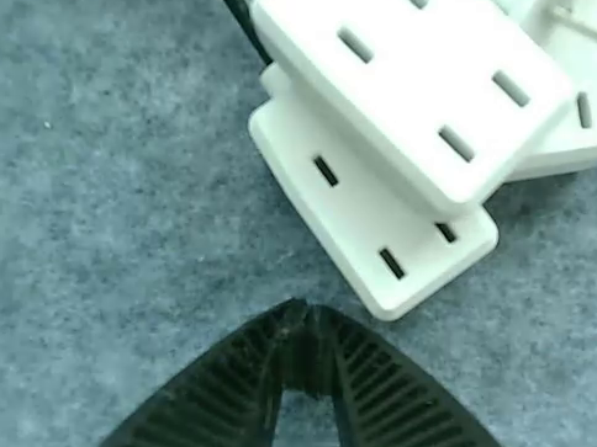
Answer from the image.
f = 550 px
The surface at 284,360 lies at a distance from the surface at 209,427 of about 0.9 in.
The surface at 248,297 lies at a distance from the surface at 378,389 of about 1.7 in.
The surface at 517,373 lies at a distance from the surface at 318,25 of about 3.4 in.
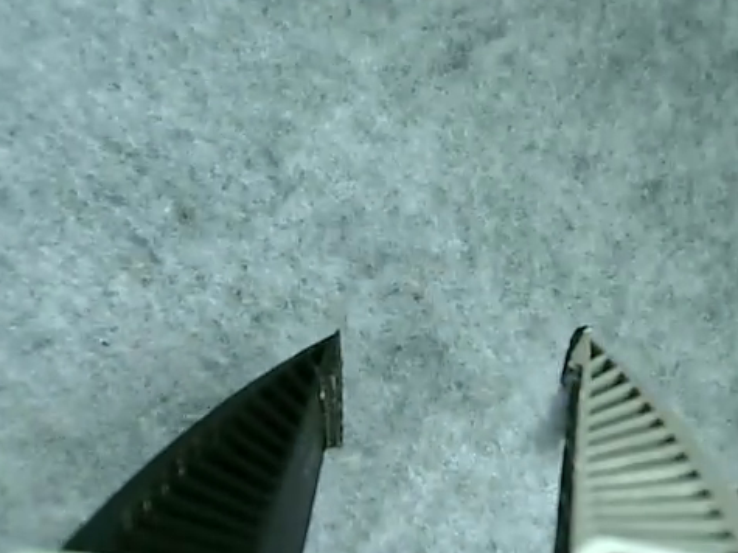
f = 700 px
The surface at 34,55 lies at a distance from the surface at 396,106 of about 2.5 in.
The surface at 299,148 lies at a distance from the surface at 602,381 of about 2.7 in.
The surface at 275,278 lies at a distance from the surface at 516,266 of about 2.0 in.
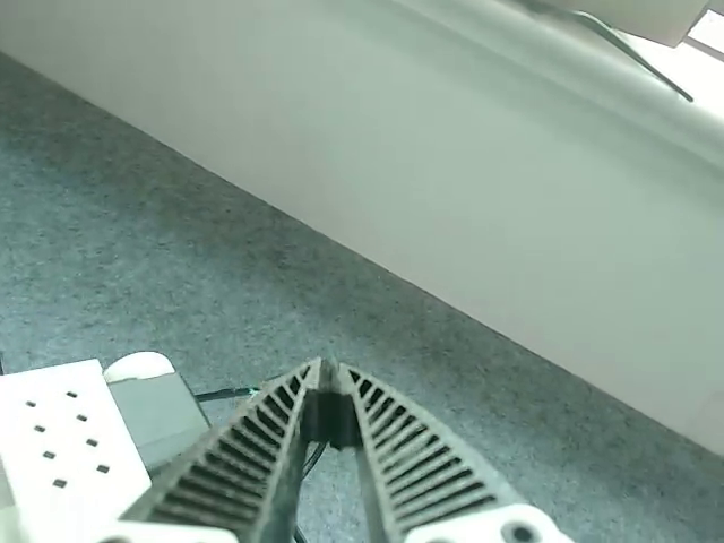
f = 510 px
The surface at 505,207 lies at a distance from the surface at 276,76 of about 9.2 in.
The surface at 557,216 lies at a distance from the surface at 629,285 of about 3.3 in.
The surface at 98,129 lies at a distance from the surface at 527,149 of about 17.3 in.
